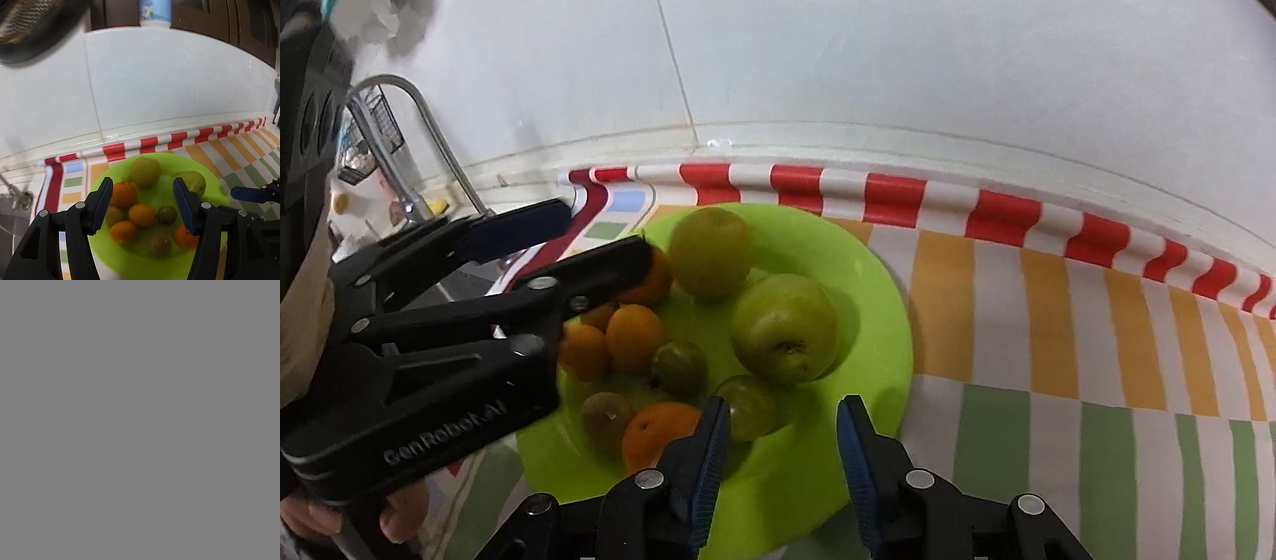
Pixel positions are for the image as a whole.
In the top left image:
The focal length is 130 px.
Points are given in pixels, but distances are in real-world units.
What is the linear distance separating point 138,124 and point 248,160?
0.28 metres

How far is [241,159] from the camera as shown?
0.24 meters

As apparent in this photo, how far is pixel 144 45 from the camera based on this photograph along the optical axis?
177 millimetres

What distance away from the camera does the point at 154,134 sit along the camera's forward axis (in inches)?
10.59

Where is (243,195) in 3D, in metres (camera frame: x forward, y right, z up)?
(0.116, 0.130, -0.067)

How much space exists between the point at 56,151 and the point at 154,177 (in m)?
0.21

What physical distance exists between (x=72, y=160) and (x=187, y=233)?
0.24 meters

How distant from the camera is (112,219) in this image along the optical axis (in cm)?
14.9

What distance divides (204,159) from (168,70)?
0.633ft

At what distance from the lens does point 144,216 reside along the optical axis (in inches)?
5.75

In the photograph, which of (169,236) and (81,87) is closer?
(169,236)

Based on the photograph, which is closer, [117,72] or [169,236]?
[169,236]

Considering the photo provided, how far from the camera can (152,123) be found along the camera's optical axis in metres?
0.27

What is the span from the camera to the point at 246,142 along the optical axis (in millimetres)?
291

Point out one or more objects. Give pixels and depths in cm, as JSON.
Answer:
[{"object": "yellow-green fruit", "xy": [145, 172], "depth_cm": 19.4}]

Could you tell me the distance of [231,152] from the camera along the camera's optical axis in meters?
0.26

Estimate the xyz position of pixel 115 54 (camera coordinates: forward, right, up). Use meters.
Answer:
(0.176, -0.039, 0.137)

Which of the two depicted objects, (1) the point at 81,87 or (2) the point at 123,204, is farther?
(1) the point at 81,87
